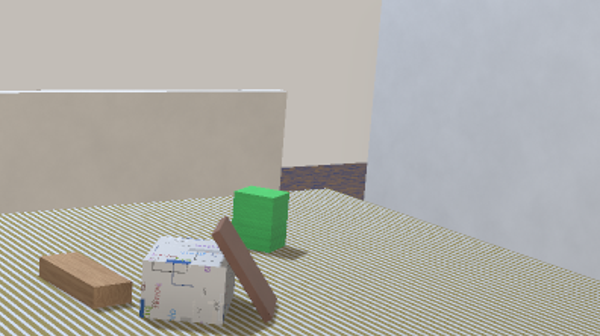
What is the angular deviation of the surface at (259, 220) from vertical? Approx. 0 degrees
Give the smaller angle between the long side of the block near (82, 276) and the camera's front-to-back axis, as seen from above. Approx. 40 degrees
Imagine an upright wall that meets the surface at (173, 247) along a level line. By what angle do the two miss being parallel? Approx. 90 degrees
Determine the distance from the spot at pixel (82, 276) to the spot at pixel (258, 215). Approx. 25 cm
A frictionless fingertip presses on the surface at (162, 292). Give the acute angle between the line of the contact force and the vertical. Approx. 90 degrees
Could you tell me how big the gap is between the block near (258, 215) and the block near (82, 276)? Approx. 20 cm
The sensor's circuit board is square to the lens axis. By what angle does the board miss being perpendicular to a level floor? Approx. 11 degrees
